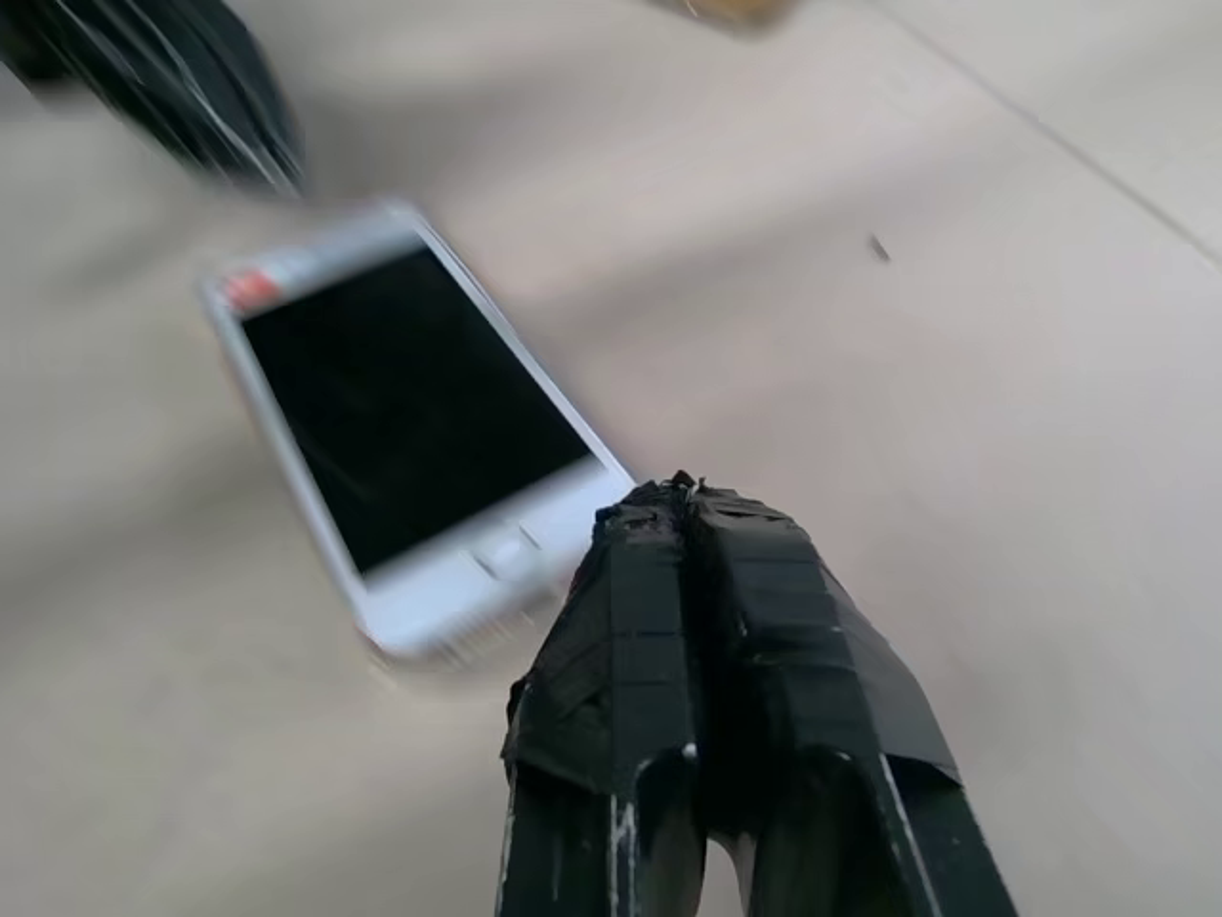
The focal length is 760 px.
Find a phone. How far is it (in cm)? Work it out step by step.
Position in the image: (411, 430)
Endpoints: (293, 487), (539, 364)
Size in the image = √((539 − 293)² + (487 − 364)²) = 275 px
Real size ≈ 6.0 cm
Depth = focal length × real size ÷ size in the image = 760 × 6.0 ÷ 275 = 16.6 cm
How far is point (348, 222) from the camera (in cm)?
20.5
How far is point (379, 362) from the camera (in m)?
0.17
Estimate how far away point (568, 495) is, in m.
0.16
